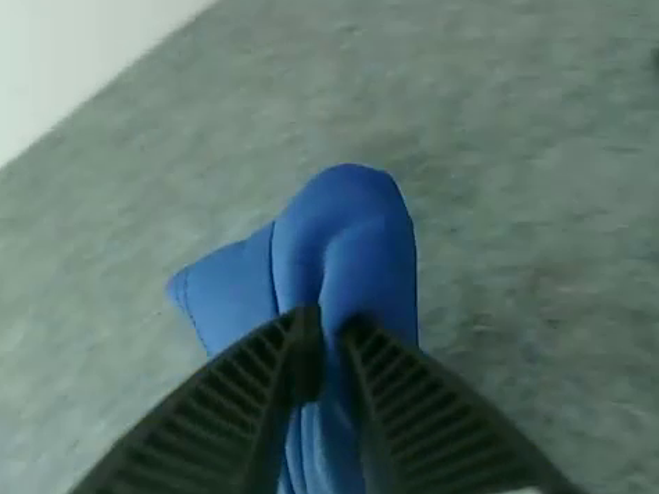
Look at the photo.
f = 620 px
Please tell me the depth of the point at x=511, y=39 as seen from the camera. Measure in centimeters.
39.6 cm
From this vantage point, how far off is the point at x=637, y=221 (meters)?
0.339 m
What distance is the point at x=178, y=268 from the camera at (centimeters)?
39.6 cm
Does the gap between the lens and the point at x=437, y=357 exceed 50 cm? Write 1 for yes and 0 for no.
0
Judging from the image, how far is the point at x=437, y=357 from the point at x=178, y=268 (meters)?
0.169 m
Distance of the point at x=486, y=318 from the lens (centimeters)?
34.1 cm
